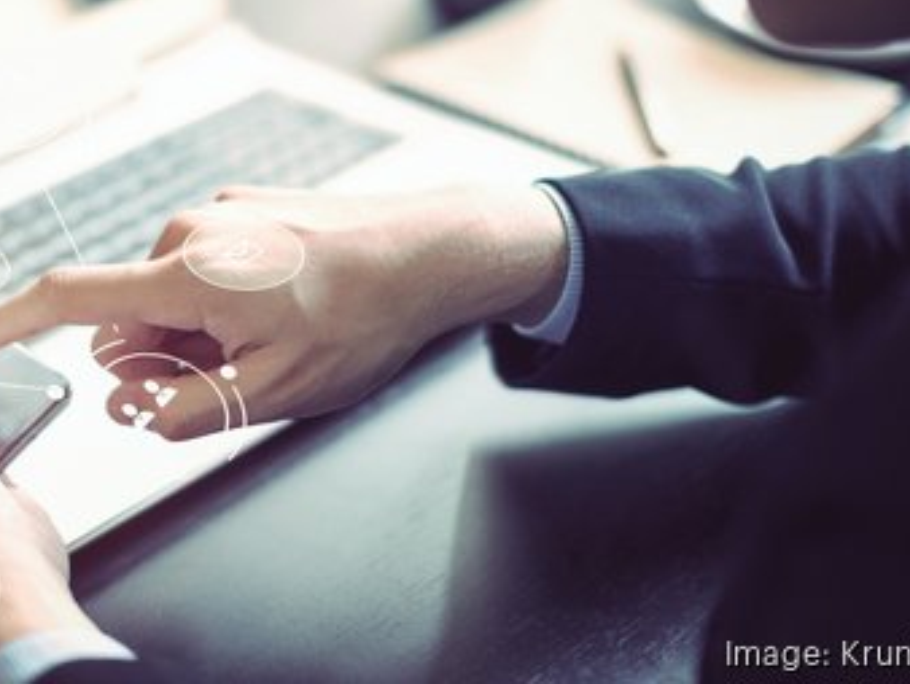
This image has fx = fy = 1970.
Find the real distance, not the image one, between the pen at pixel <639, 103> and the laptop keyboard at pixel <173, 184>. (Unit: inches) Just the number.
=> 9.5
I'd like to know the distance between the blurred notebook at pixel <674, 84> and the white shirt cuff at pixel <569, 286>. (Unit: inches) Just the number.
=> 8.3
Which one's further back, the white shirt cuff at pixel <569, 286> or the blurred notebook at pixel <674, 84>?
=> blurred notebook
